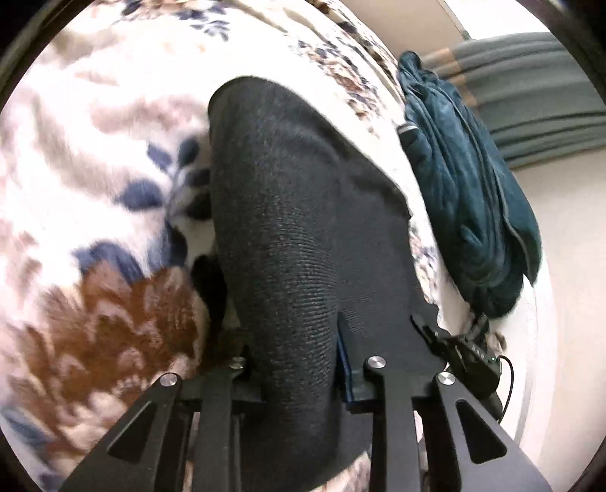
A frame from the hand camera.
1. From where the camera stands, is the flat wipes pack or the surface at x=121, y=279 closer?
Not in view.
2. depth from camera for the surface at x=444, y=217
42.4 centimeters.
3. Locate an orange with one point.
No orange in this image.
